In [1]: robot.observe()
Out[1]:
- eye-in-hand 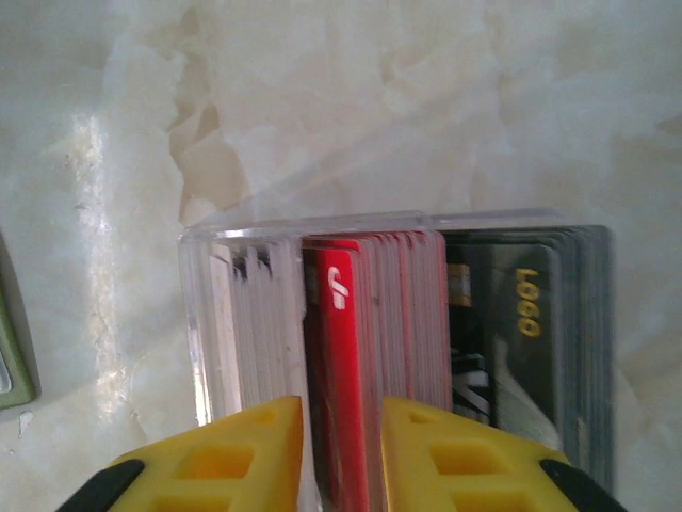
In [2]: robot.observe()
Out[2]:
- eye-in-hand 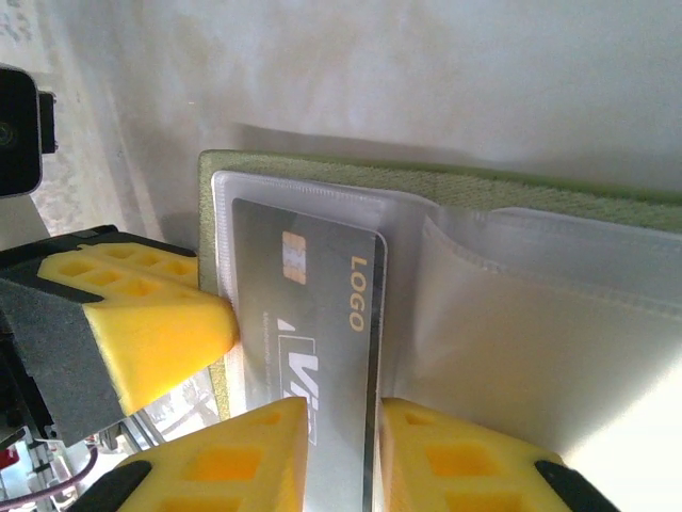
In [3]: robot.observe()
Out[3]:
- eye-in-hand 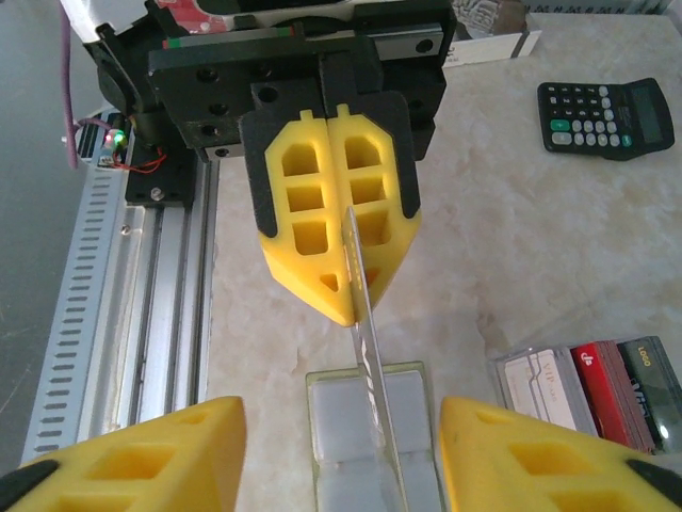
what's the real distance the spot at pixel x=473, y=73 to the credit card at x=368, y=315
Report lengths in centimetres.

Around 57.6 cm.

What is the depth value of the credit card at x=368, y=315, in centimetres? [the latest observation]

11.0 cm, roughly.

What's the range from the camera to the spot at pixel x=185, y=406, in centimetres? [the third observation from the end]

Approximately 16.9 cm.

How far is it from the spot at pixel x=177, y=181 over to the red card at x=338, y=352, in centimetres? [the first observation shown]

Best guess: 10.0 cm.

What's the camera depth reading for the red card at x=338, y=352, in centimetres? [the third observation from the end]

It's about 10.3 cm away.

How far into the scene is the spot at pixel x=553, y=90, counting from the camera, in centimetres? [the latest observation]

Estimated at 55.8 cm.

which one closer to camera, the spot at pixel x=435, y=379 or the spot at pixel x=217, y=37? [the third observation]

The spot at pixel x=217, y=37 sits closer.

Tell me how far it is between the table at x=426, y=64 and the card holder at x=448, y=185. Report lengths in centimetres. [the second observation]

About 2.3 cm.

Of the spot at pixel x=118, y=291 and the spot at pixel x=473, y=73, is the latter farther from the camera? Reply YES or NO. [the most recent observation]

YES

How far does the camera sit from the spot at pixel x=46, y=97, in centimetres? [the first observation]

Depth: 15.8 cm.

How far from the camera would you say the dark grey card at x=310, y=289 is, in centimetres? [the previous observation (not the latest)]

I'd say 10.7 cm.

